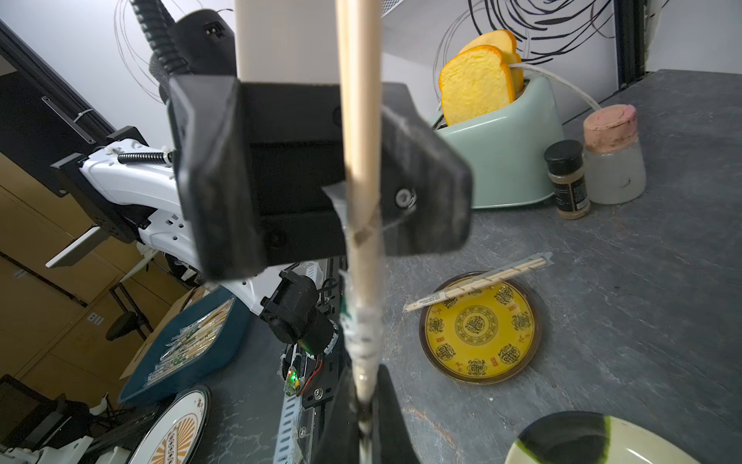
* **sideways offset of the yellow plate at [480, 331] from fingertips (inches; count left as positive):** -6.0
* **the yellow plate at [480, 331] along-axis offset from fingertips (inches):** 7.4
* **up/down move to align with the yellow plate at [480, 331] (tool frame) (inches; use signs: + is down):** 6.8
